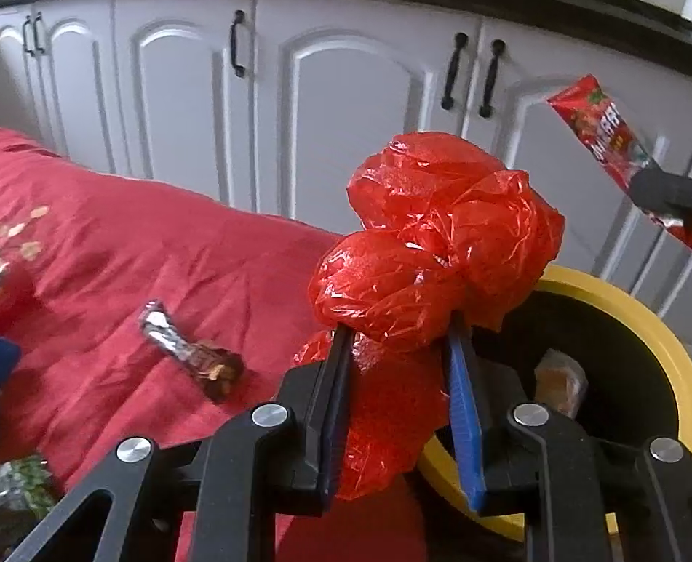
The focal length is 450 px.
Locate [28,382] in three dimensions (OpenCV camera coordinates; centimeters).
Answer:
(-19.1, 6.7, 21.4)

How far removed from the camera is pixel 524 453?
7.3 cm

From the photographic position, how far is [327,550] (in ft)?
0.596

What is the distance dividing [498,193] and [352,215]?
764 mm

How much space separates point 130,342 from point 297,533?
146 mm

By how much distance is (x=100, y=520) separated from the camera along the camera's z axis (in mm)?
60

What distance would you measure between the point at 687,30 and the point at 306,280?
1055 mm

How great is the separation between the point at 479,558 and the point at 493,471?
291mm

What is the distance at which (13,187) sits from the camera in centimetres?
33.8

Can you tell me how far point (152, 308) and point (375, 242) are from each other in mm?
184

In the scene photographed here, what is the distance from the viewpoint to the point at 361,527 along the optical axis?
0.203 m

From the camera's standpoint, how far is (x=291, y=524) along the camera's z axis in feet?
0.590

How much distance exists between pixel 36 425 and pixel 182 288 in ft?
0.439

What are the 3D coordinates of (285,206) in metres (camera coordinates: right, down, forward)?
(-0.129, -0.155, 0.936)

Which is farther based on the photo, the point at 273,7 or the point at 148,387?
the point at 273,7

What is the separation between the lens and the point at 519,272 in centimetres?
12.0

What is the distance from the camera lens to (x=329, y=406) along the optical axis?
0.088 m

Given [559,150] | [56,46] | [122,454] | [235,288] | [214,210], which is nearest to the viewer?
[122,454]

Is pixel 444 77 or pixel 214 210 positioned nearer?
pixel 214 210

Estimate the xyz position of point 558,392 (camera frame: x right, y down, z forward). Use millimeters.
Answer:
(210, 119, 408)

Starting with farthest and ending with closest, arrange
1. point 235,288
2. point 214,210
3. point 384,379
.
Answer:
point 214,210 → point 235,288 → point 384,379

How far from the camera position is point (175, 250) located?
0.306 m

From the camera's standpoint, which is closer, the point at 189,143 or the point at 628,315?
the point at 628,315
